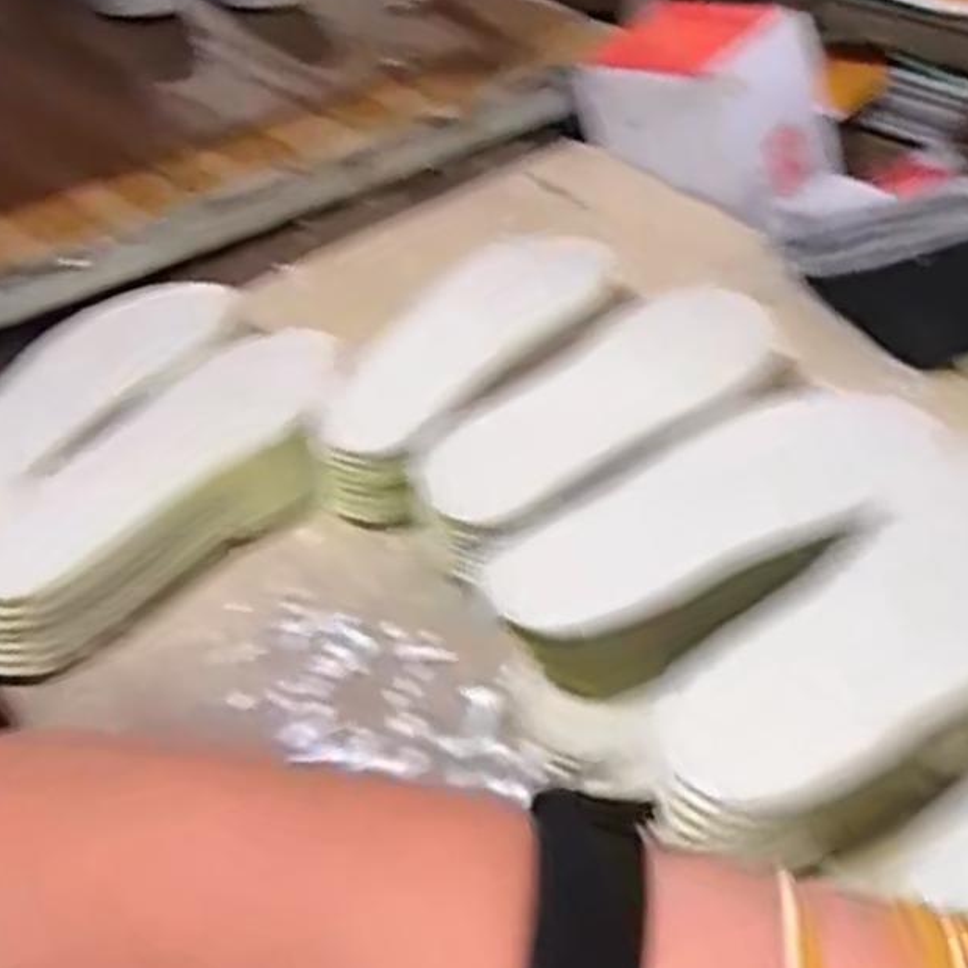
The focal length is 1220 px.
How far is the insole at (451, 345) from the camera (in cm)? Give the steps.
Edges: (320, 441), (601, 242)
Physical size ≈ 20.2 cm
Size in the image = sqrt((601 - 320)^2 + (441 - 242)^2) = 344 px
Depth = focal length * physical size / size in the image = 1220 * 20.2 / 344 = 71.6 cm
